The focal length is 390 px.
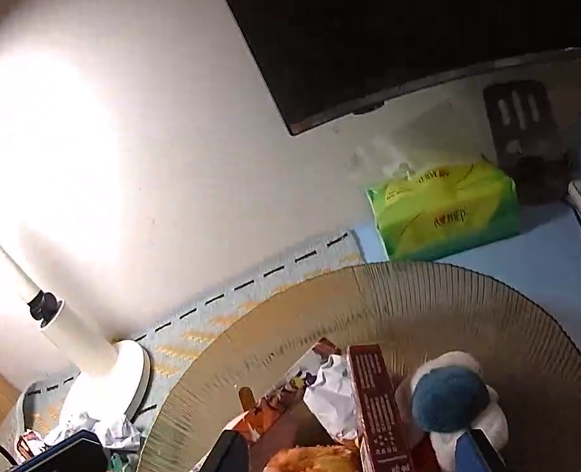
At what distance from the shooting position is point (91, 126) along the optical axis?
369 millimetres

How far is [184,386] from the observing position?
0.262m

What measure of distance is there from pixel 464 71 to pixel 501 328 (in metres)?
0.205

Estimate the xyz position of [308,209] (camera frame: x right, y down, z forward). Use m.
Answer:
(0.020, -0.030, 0.442)

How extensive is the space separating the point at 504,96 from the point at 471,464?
378 mm

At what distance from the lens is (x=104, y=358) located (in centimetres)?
42.6

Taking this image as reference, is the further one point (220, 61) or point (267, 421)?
point (220, 61)

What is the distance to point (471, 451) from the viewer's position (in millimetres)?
86

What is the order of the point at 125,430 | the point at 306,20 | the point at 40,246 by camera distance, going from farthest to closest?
the point at 40,246, the point at 125,430, the point at 306,20

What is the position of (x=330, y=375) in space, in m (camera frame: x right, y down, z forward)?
(0.025, 0.088, 0.236)

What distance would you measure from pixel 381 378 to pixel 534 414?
0.275 ft

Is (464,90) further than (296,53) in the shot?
Yes

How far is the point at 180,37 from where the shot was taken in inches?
13.40

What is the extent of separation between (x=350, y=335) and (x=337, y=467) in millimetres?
113

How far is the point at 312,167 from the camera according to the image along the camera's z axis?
42.0 centimetres

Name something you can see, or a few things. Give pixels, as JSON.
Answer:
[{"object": "ribbed amber glass bowl", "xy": [536, 330]}]

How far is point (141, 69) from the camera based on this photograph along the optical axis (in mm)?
350

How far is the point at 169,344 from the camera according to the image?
43.7 centimetres
